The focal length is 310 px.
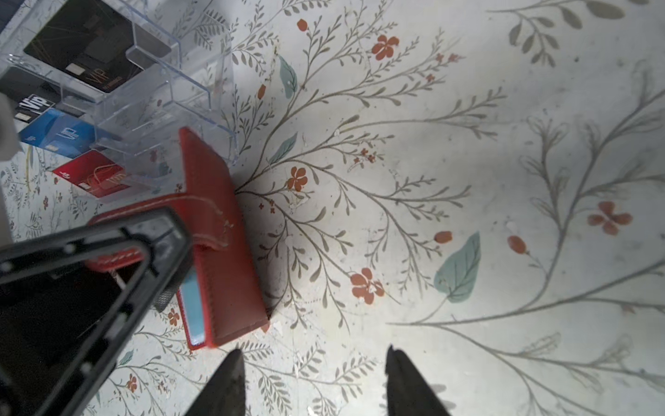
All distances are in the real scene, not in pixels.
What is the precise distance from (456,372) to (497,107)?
4.69 inches

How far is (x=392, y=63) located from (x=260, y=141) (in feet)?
0.33

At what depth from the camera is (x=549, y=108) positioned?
0.14m

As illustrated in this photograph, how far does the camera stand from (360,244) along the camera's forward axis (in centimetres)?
18.1

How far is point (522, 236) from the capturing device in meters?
0.14

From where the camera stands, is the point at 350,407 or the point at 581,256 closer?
the point at 581,256

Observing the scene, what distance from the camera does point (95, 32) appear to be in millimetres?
179

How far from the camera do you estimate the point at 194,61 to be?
0.26 m

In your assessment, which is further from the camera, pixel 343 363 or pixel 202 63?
pixel 202 63

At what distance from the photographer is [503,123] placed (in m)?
0.15

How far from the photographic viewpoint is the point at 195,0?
0.845 feet

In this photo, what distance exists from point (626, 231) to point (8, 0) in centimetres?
88.1

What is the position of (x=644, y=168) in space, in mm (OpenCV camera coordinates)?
(118, -15, 124)

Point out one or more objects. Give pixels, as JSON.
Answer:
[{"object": "booklet-style card holder", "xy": [235, 255]}]

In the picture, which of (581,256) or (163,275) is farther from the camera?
(581,256)

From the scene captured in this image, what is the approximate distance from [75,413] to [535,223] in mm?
180

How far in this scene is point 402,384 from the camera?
0.264 ft

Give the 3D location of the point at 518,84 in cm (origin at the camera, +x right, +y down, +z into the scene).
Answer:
(8.4, -5.3, 14.4)
